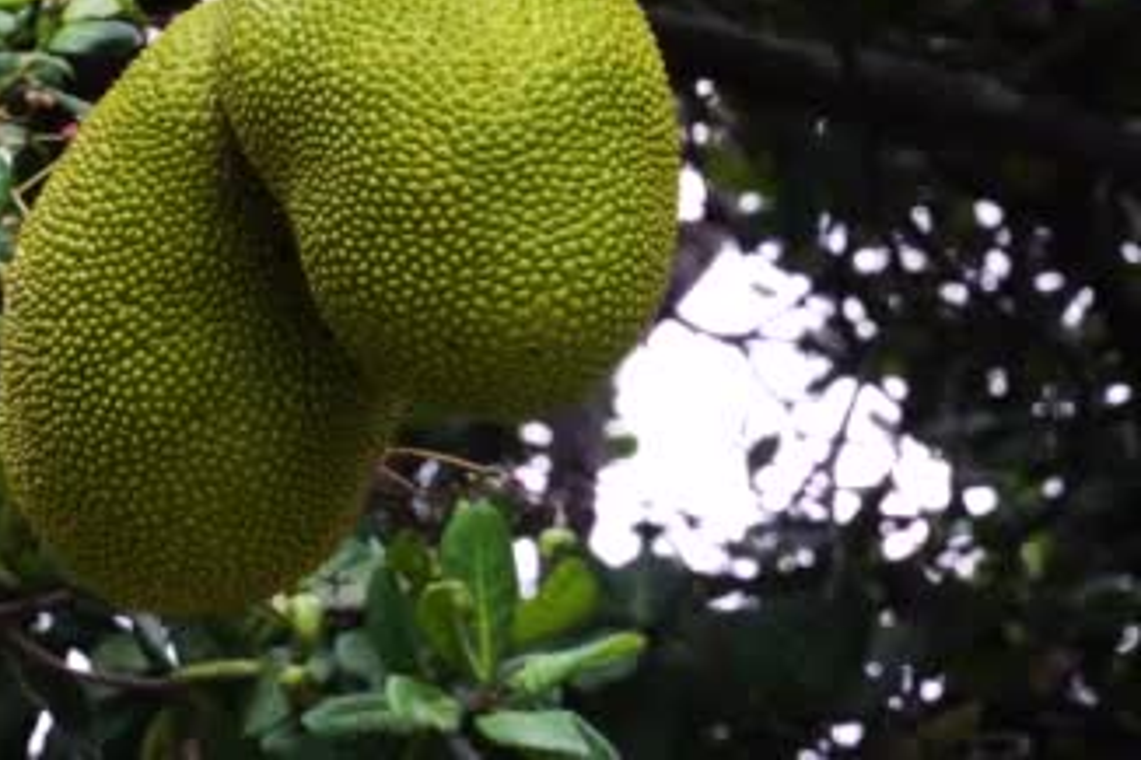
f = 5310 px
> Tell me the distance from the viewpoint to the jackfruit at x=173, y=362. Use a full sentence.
Seen from the camera, the jackfruit at x=173, y=362 lies at a depth of 6.9 feet.
